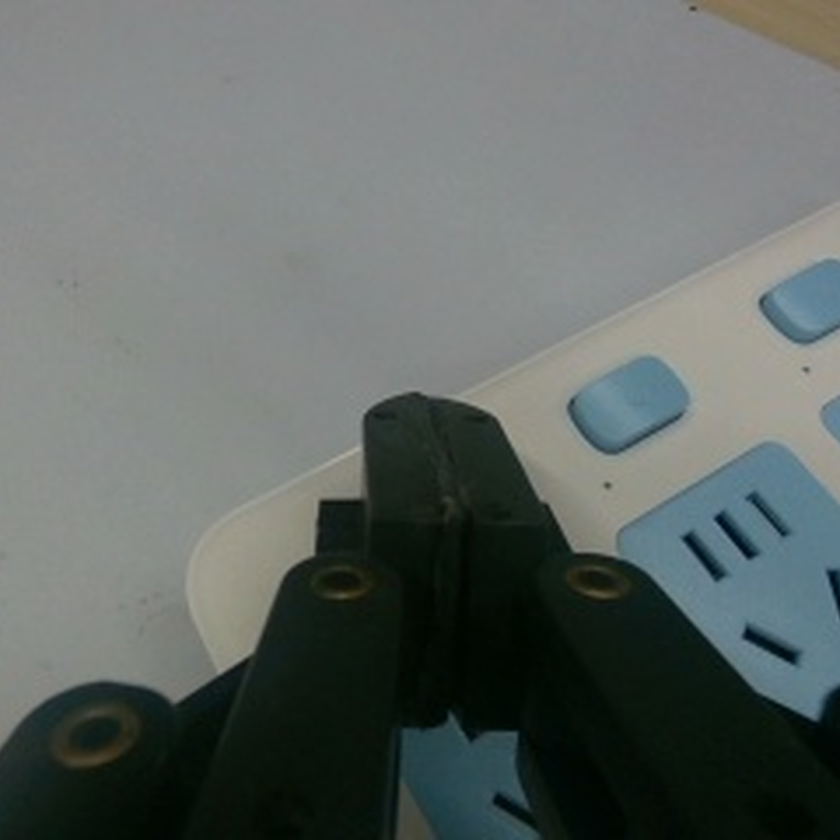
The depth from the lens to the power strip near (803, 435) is 11.7 centimetres.
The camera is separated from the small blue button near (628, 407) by 11.7 centimetres.
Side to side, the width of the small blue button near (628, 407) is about 1.1 centimetres.
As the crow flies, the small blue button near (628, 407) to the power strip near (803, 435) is 2.8 centimetres.
